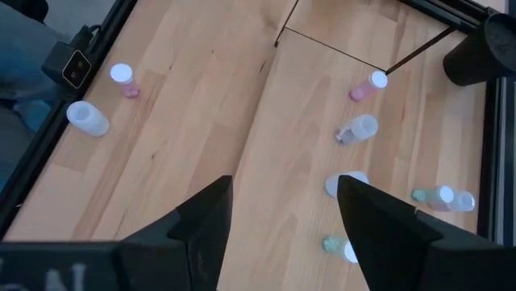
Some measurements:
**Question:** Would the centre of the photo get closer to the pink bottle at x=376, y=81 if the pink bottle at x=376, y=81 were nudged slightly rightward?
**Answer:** No.

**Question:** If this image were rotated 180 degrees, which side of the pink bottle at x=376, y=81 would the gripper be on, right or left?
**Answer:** Right.

